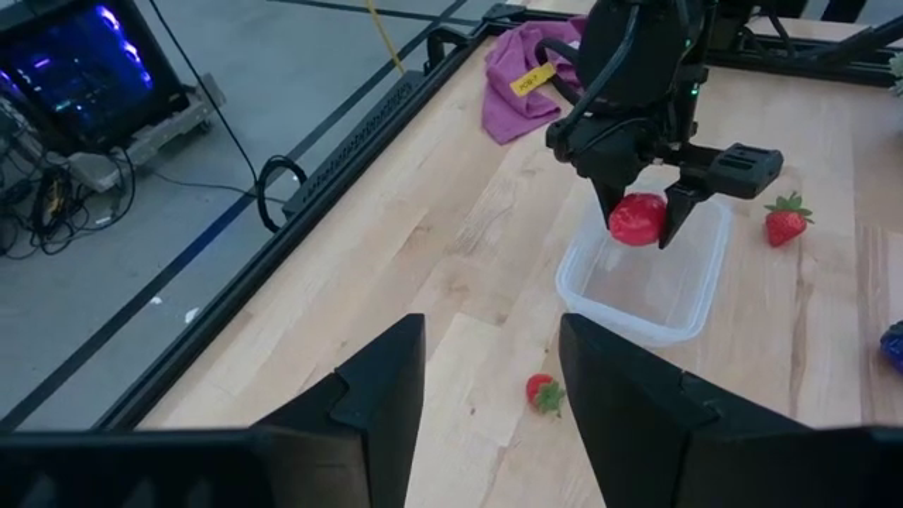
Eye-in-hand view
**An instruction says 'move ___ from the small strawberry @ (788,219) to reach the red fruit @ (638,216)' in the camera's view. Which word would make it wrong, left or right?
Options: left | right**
right

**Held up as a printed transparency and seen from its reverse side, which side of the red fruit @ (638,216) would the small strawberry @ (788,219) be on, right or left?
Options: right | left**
left

